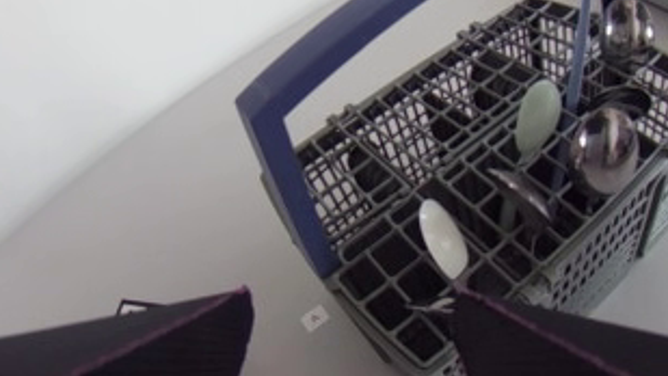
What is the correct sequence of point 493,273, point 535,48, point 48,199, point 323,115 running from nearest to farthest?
point 493,273, point 535,48, point 323,115, point 48,199

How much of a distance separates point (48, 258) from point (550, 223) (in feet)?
1.701

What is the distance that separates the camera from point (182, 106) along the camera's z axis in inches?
23.14

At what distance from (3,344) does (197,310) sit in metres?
0.036

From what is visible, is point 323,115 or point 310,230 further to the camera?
point 323,115

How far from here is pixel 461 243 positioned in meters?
0.188

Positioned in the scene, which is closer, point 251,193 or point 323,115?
point 251,193

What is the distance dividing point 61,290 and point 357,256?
1.266 ft

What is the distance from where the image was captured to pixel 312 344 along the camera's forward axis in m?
0.322

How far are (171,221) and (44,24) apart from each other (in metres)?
0.279

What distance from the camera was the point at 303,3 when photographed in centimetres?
63.3

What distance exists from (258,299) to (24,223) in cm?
40.5

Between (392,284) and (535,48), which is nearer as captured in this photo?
(392,284)

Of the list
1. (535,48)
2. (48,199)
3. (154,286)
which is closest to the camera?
(535,48)

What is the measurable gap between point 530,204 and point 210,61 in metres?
0.517

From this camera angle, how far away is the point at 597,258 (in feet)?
0.700

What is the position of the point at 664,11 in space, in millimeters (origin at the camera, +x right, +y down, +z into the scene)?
(354, -189, 415)

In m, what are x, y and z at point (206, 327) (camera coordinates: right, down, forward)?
(-0.023, 0.025, 0.083)

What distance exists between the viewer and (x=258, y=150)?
0.548 ft

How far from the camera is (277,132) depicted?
0.163m

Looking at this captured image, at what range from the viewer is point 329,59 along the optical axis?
156mm

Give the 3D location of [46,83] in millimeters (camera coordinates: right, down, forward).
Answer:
(-344, -123, 504)

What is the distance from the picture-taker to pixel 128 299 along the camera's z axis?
0.402 m
